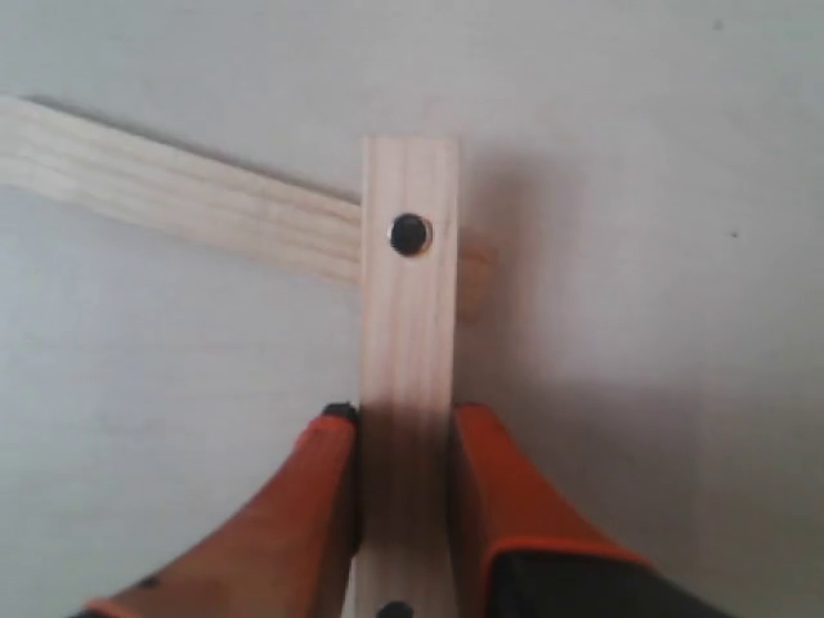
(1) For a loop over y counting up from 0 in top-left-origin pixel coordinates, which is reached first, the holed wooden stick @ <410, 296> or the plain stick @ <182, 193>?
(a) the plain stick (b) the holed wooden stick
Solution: (a) the plain stick
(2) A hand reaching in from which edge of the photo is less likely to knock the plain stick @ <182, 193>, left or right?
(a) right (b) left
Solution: (a) right
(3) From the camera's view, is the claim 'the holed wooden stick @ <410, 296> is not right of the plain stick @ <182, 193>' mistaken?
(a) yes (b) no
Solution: (a) yes
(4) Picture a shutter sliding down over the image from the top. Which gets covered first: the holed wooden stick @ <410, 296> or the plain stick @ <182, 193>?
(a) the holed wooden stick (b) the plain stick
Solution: (b) the plain stick
